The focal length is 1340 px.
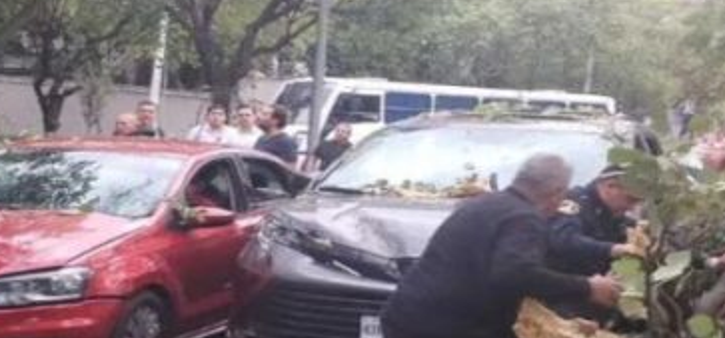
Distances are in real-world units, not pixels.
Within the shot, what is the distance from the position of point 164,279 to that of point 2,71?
28.0 meters

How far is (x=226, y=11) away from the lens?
2675 cm

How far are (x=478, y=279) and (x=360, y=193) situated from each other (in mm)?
2574

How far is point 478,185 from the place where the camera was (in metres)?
7.28

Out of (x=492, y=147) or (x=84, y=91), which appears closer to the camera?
(x=492, y=147)

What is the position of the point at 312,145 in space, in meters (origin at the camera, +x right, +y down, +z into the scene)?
(-0.69, -0.33, 18.73)

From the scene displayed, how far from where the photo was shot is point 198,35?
23.1m

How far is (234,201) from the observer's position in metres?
8.54

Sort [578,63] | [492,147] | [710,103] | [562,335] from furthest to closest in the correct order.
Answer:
[578,63], [492,147], [710,103], [562,335]

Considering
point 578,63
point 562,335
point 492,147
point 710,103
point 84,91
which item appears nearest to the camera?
point 562,335

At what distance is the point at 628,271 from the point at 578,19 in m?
40.2

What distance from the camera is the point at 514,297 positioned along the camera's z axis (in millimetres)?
4893

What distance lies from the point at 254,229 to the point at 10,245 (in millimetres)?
1555

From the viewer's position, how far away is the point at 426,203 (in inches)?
278

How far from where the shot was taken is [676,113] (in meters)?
5.32

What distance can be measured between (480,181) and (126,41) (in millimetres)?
17662

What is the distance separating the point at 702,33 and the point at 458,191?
7.56 feet

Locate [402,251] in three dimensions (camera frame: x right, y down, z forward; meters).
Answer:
(0.19, 0.39, 6.41)

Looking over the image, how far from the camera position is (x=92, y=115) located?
2796cm

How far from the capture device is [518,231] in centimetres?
491

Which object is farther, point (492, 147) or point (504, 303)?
point (492, 147)

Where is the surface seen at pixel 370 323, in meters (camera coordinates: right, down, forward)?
(0.04, 0.72, 6.26)

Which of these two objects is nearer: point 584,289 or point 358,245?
point 584,289
